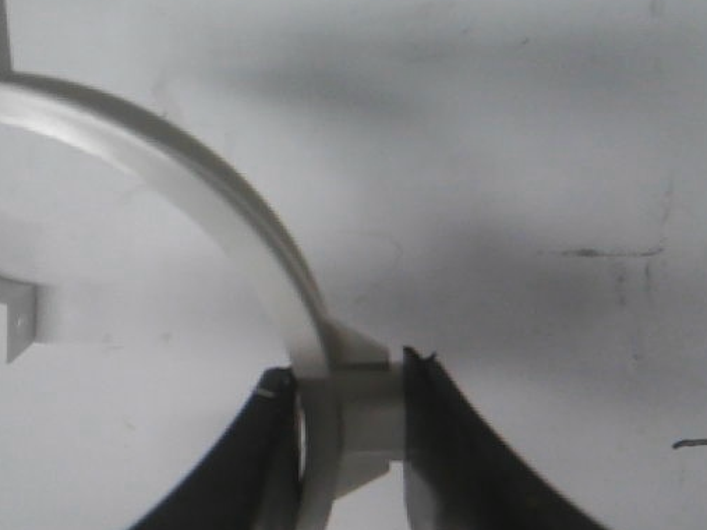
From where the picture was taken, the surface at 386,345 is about 10in away.
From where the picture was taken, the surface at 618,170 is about 9in away.
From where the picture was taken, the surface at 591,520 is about 3in away.
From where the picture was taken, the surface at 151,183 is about 4in away.
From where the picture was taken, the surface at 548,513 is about 3in away.
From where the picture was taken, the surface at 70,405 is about 10in away.
